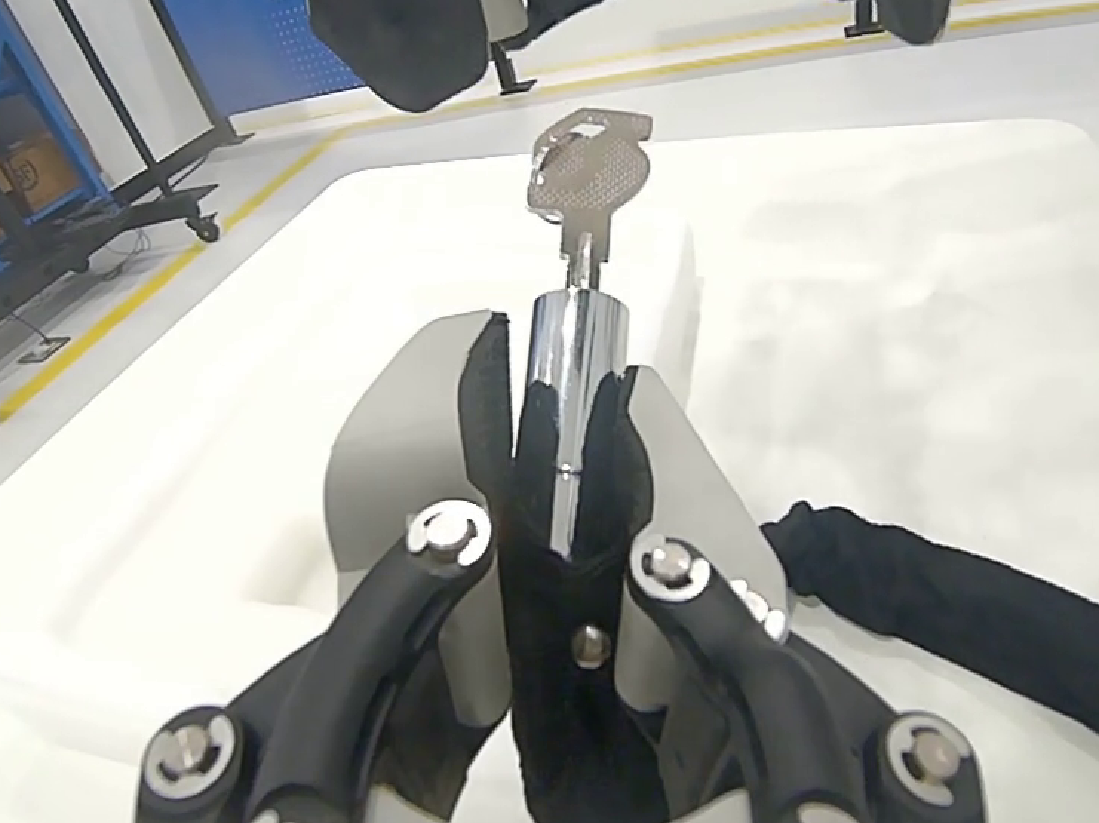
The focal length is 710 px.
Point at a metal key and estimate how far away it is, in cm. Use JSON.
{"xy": [589, 163], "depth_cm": 12.4}
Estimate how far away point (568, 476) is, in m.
0.112
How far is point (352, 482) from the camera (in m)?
0.095
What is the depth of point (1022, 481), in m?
0.261
